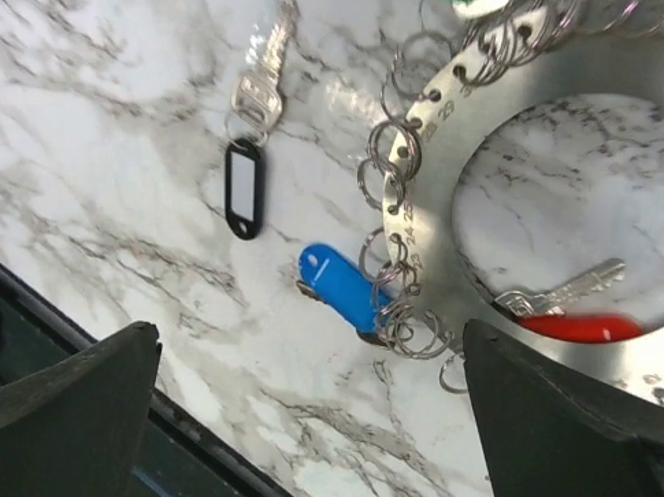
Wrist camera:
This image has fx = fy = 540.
If the image were rotated by four quarter turns, would the stiff silver key near (525, 304) sit on the left or right?
(A) left (B) right
B
I want a half-size crop that excludes the stiff silver key near (525, 304). Which half do I discard, left or right?
(A) right (B) left
A
